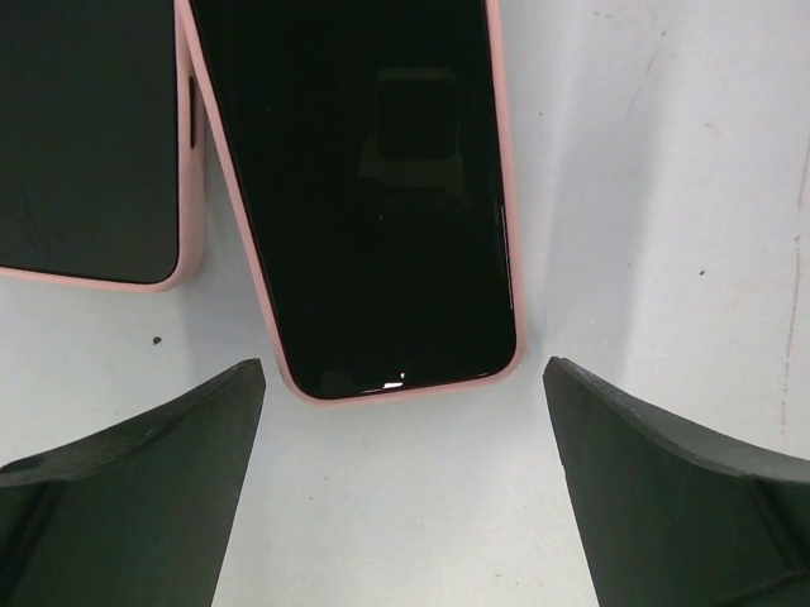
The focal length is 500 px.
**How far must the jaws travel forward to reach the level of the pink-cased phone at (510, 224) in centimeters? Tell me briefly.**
Close to 2.6 cm.

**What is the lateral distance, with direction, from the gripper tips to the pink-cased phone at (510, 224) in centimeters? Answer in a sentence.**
That's 3.1 cm right.

